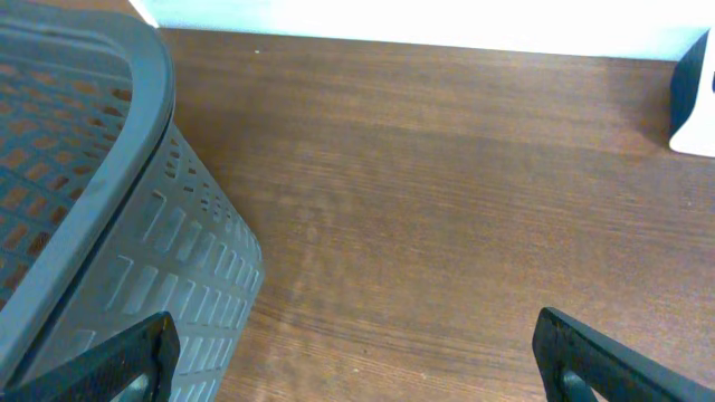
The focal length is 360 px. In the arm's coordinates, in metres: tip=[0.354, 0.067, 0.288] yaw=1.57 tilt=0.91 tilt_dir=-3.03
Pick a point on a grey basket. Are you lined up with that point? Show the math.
Grey basket: at (91, 201)
Going straight down, the gripper lands at: (396, 362)
Gap right in the image ≈ -0.107 m
Gap up in the image ≈ 0.049 m
Image right, in the arm's axes = (cos(yaw), sin(yaw)) = (cos(1.57), sin(1.57)) = (0.001, 1.000)
Image up, in the arm's axes = (-sin(yaw), cos(yaw)) = (-1.000, 0.001)
Move = gap right × image right + gap up × image up = -0.107 × (0.001, 1.000) + 0.049 × (-1.000, 0.001) = (-0.049, -0.107) m
Goal = tip + move = (0.354, 0.067) + (-0.049, -0.107) = (0.305, -0.040) m
Length of the move = √((-0.049)² + (-0.107)²) = 0.118 m
Lined up (within 0.02 m)? 0.118 ≥ 0.02, so no
